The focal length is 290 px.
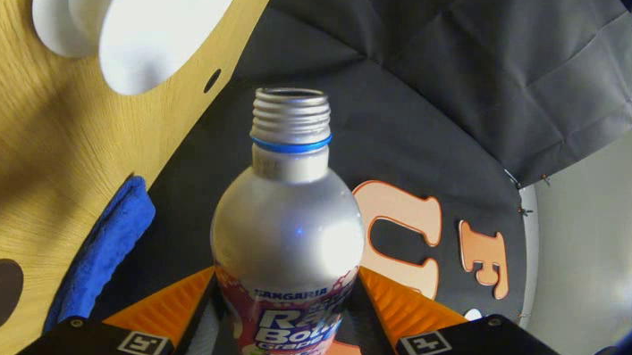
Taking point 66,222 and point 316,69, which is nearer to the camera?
point 66,222

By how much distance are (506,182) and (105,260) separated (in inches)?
53.11

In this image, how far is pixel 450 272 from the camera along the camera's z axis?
685 millimetres

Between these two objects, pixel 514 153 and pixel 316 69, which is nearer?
pixel 316 69

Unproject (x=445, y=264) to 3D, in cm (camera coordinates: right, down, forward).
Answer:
(35.1, 27.2, 68.3)

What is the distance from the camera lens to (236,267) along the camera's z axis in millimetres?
90

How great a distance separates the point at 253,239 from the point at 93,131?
0.515ft

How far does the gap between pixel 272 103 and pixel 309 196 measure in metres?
0.04

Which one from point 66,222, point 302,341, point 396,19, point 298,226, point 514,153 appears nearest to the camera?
point 298,226

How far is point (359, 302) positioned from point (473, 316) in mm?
872

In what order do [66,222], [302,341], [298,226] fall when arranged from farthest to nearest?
[66,222]
[302,341]
[298,226]

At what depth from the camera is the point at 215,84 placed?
0.49 meters

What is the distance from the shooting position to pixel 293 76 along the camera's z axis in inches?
25.90

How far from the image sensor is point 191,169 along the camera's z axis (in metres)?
0.49

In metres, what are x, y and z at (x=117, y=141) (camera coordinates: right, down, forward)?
(-0.172, -0.031, 0.203)

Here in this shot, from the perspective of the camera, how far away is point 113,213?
0.792 ft

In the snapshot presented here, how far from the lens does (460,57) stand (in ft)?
2.26

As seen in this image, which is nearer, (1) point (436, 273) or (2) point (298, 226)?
(2) point (298, 226)

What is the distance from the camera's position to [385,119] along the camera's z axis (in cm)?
73.8

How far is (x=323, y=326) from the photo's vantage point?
11.1 cm

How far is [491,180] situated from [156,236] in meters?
1.11

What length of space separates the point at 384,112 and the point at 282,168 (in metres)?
0.71

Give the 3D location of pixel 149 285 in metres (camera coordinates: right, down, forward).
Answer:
(-0.258, 0.209, 0.374)
